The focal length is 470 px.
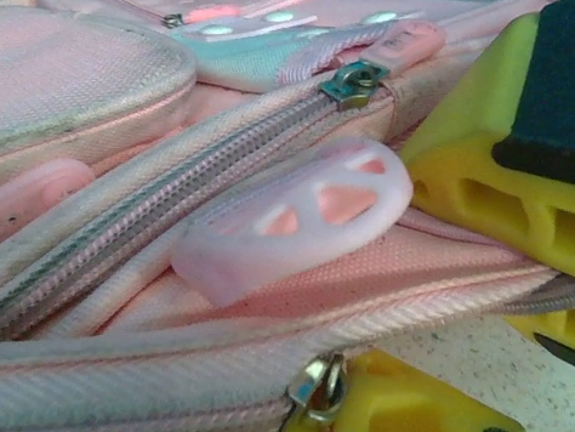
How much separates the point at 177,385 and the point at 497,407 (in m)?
0.209

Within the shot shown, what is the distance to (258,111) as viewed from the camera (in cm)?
9.2

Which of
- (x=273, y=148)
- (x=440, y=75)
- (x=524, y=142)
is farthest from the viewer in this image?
(x=440, y=75)

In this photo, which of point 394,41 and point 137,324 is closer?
point 137,324

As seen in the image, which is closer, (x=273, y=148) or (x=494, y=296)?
(x=494, y=296)

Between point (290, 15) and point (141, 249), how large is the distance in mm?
203

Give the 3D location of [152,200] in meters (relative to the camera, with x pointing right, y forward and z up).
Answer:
(-0.022, 0.079, 0.003)

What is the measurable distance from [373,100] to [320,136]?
17mm

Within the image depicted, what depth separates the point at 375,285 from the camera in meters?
0.067

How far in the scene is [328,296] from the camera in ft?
0.215

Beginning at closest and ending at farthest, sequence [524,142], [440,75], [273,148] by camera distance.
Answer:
[524,142], [273,148], [440,75]

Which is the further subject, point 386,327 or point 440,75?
point 440,75

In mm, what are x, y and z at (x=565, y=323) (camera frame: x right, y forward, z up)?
(48, 78, -18)

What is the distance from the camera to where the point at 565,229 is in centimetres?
6.2

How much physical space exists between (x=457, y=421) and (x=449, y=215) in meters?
0.031

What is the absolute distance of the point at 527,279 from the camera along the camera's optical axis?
68mm

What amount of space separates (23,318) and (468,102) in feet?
0.242

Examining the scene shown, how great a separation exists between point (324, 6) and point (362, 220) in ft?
0.741

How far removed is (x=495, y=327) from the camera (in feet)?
0.807

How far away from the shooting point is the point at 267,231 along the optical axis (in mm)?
64

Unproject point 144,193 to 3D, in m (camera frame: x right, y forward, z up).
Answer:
(-0.023, 0.080, 0.004)

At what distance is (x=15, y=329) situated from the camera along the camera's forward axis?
72 mm

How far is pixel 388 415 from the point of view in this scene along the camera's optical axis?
0.071m
